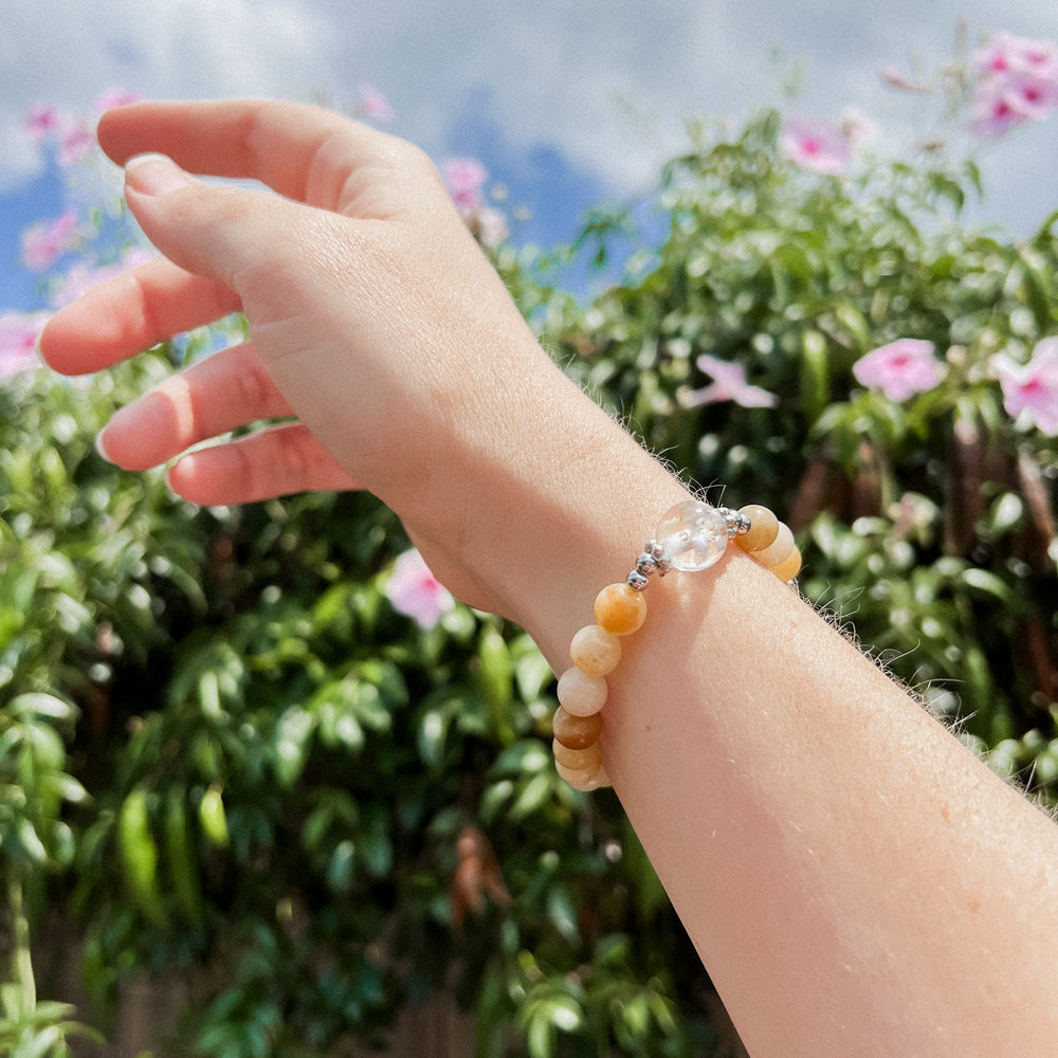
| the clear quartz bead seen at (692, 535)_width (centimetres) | 1.4 |
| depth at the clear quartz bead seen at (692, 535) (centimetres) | 24.5 |
